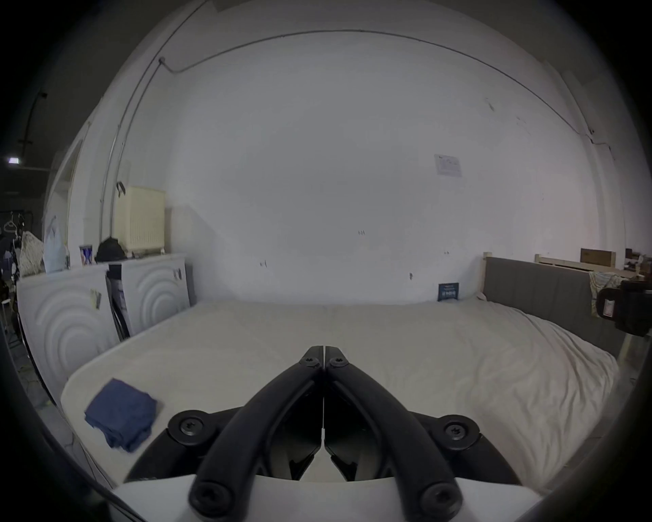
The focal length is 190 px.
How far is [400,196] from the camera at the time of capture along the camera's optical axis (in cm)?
115.6

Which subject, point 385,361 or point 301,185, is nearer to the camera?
point 385,361

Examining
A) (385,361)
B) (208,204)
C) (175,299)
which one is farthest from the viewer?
(208,204)

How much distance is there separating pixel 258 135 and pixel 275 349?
1.386 meters

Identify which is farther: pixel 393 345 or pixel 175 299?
pixel 175 299

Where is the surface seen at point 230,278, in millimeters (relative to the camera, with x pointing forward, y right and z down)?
(1276, -689, 120)

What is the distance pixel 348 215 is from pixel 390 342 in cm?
79.5

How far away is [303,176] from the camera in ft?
3.872

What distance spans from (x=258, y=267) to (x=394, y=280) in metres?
0.907

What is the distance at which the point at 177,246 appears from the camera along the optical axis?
1.289 meters

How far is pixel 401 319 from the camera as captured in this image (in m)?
0.901

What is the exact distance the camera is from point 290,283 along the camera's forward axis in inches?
49.15

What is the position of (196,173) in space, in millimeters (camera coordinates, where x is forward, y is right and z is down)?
(1220, -1045, -715)

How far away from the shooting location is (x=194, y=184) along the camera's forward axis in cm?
123.1

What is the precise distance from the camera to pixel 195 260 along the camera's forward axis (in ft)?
4.222

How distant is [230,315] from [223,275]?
455mm

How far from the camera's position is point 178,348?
0.546 m

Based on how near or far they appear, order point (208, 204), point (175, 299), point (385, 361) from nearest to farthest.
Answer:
point (385, 361) → point (175, 299) → point (208, 204)

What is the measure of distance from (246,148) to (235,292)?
1053 millimetres

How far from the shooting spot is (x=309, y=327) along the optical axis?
840mm

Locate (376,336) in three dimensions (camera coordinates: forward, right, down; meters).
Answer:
(0.745, 0.208, 0.306)

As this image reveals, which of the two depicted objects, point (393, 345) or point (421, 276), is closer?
point (393, 345)

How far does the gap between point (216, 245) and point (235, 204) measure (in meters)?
0.322
